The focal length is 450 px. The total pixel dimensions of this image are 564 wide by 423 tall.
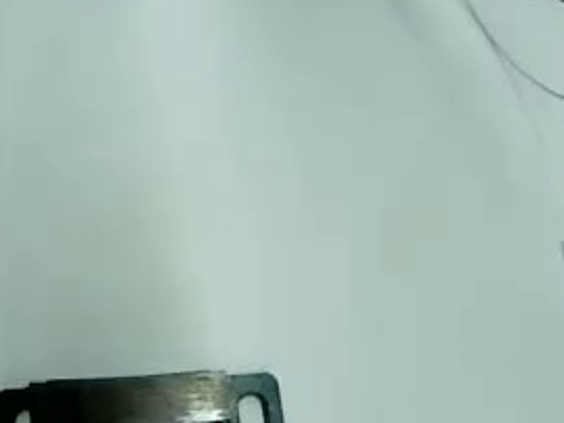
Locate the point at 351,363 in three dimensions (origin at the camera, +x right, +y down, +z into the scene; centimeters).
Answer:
(3.8, 7.8, 22.1)

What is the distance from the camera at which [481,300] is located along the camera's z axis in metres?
0.261

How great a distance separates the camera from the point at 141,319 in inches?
8.09

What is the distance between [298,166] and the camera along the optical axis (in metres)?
0.276

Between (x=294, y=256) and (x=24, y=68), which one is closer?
(x=294, y=256)

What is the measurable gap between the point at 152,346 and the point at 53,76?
201mm

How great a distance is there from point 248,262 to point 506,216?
200 millimetres

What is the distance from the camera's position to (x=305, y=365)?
0.704 feet

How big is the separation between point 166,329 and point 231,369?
37 mm

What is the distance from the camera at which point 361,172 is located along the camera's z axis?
0.286 meters

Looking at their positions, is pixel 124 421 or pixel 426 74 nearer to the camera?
pixel 124 421

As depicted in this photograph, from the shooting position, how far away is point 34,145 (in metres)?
0.240

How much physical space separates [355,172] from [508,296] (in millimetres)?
133

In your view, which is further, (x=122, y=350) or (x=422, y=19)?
(x=422, y=19)

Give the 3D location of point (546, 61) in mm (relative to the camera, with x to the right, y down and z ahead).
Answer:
(333, -185, 459)

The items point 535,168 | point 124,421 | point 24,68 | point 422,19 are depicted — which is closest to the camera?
point 124,421

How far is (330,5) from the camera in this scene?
38.3 centimetres

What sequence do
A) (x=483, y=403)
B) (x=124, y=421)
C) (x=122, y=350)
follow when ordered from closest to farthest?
(x=124, y=421) → (x=122, y=350) → (x=483, y=403)

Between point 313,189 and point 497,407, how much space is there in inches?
6.94

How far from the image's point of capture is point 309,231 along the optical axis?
0.834 ft

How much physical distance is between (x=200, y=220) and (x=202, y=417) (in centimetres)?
11.6

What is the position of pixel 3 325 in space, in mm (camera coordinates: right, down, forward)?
(-137, 57, 184)

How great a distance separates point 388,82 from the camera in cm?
34.2
